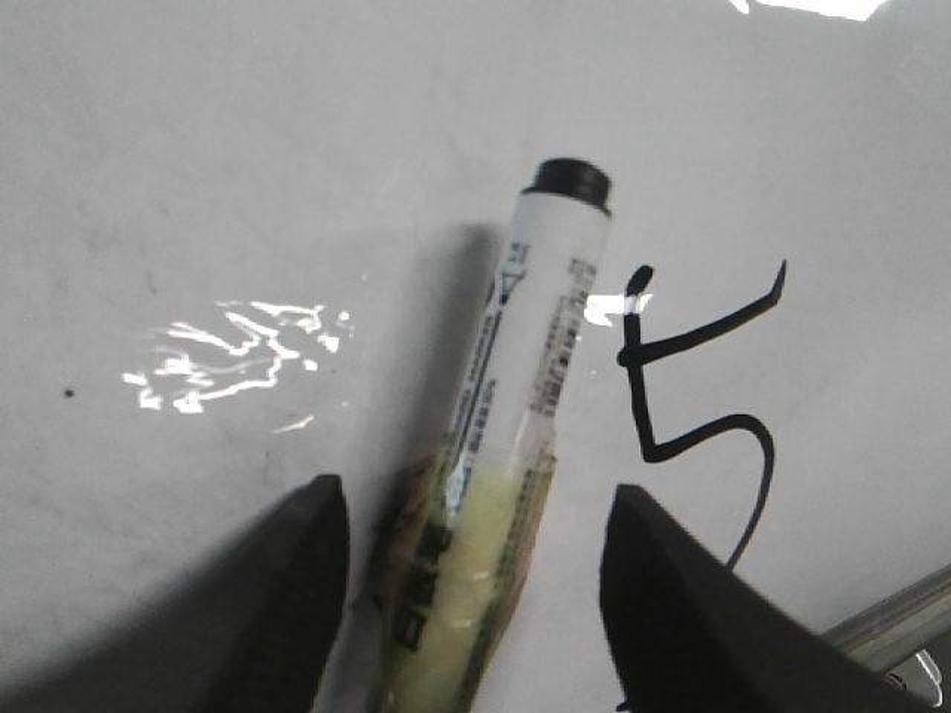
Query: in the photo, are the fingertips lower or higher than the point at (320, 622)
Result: higher
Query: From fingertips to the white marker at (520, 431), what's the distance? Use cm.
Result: 2.0
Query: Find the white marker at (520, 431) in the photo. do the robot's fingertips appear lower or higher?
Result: lower
